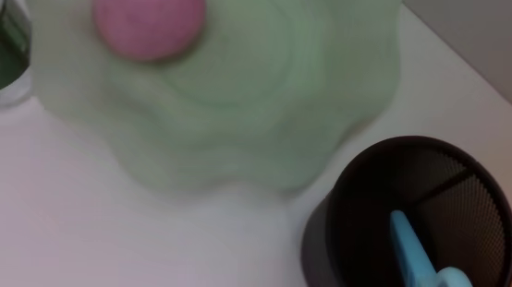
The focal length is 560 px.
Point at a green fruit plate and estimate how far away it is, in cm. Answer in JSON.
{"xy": [305, 10], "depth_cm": 38.1}
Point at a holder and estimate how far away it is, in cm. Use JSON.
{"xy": [417, 213], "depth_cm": 30.5}
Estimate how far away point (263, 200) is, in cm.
33.4
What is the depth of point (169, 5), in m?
0.317
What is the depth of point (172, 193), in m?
0.331
